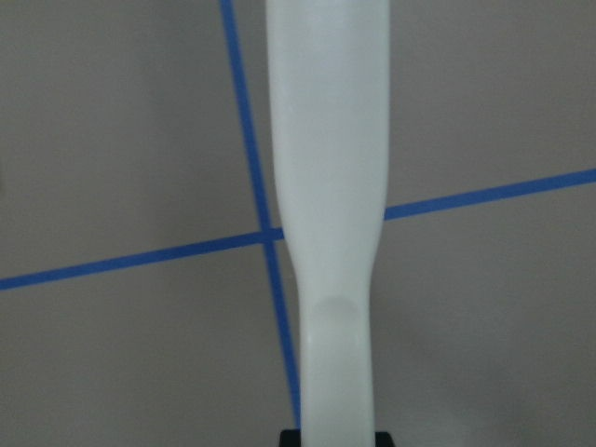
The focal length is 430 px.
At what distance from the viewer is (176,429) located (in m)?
0.377

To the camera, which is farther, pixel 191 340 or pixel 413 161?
pixel 191 340

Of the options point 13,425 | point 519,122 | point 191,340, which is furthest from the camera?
point 13,425

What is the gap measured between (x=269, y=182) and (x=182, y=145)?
75 mm

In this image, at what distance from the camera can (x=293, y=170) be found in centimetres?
11.2

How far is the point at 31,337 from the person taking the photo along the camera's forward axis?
15.02 inches

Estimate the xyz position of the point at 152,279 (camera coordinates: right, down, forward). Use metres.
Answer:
(-0.122, 0.048, 0.359)

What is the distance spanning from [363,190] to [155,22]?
29.5cm

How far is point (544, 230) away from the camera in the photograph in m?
0.326

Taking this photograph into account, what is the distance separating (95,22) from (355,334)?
340 mm

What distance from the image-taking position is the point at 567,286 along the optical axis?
0.329 meters

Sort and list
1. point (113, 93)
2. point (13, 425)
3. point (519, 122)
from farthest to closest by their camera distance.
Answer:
point (13, 425)
point (113, 93)
point (519, 122)

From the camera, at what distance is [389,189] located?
334 mm

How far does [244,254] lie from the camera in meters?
0.350

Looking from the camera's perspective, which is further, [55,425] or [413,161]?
[55,425]

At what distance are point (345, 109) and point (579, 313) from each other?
0.317m

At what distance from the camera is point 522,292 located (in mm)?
333

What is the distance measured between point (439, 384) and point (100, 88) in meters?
0.362

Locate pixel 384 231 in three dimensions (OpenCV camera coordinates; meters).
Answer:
(0.067, 0.007, 0.338)

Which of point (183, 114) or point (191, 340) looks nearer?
point (183, 114)

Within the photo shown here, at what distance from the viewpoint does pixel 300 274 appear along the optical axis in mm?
117

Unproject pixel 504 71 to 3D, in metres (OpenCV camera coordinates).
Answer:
(0.150, -0.111, 0.315)

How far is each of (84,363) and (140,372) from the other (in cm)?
5.1
